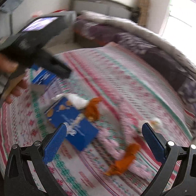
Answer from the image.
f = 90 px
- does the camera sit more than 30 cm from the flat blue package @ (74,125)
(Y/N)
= N
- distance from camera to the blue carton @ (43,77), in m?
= 0.225
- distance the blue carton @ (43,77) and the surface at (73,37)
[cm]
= 125.9
